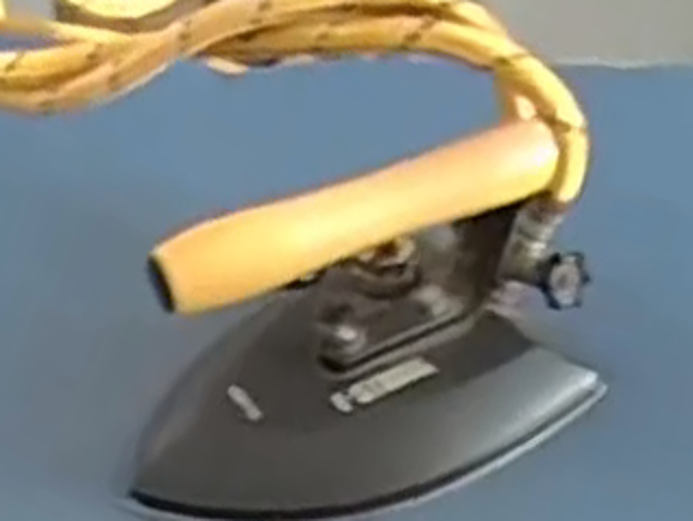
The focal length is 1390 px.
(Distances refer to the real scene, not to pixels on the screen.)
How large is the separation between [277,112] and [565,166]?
612 millimetres

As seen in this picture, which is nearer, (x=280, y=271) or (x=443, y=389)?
(x=280, y=271)

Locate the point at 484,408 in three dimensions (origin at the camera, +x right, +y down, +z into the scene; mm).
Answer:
(59, 63, 588)

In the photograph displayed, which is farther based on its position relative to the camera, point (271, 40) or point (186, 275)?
point (271, 40)

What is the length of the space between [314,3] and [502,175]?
0.116 m

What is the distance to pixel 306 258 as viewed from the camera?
532 millimetres

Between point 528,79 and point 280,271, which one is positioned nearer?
point 280,271

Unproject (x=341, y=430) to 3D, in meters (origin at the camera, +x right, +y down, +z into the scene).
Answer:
(-0.002, 0.070, 0.570)

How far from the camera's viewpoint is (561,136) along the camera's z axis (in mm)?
588

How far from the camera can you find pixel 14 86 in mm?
643

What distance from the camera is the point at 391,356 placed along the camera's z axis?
1.920 feet

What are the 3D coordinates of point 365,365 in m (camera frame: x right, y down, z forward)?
(0.008, 0.044, 0.582)

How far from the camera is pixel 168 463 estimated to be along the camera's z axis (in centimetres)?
56.1

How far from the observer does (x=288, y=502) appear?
1.823ft

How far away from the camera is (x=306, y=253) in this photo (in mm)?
532

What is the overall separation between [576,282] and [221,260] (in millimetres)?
167

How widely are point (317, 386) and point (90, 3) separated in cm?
44.6

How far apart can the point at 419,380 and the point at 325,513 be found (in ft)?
0.234

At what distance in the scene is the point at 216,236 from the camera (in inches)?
20.45

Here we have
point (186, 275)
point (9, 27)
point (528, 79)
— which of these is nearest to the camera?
point (186, 275)

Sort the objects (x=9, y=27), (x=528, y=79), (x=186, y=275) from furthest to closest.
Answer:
(x=9, y=27) → (x=528, y=79) → (x=186, y=275)

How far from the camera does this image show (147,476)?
22.06 inches

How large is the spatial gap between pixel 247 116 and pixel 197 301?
677 mm
